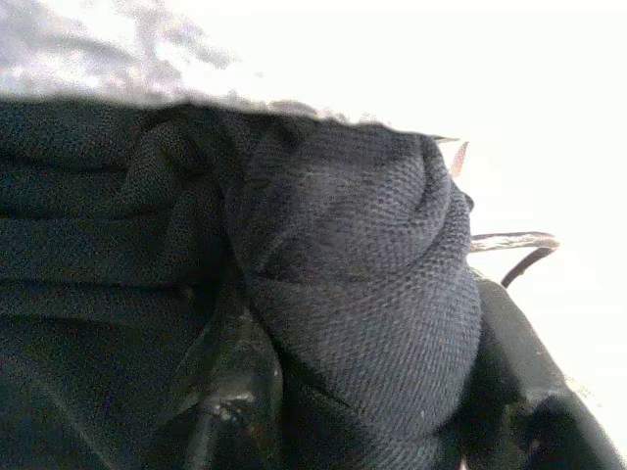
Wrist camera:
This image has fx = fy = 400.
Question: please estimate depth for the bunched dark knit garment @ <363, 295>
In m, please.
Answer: The bunched dark knit garment @ <363, 295> sits about 0.057 meters away.

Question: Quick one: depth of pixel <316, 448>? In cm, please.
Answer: Approximately 6.1 centimeters.

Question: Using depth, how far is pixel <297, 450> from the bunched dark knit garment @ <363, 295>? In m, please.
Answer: ~0.029 meters

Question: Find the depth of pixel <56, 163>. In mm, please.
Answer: The depth is 86 millimeters.

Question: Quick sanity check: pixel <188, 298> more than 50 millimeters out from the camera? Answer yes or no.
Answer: Yes.

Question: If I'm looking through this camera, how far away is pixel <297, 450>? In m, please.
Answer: Maybe 0.064 meters.

